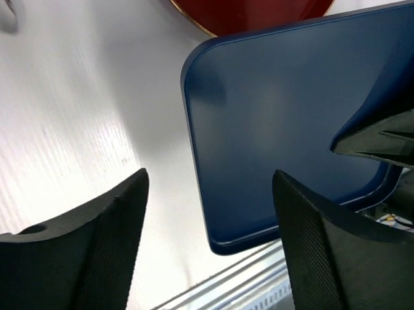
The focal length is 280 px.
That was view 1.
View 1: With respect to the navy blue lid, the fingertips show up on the left side of the frame.
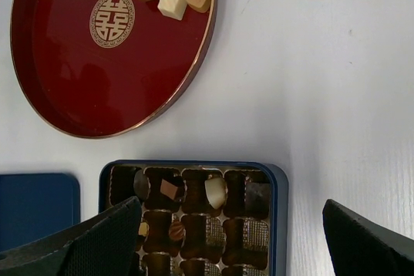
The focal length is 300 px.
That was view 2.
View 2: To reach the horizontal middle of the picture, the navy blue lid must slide right.
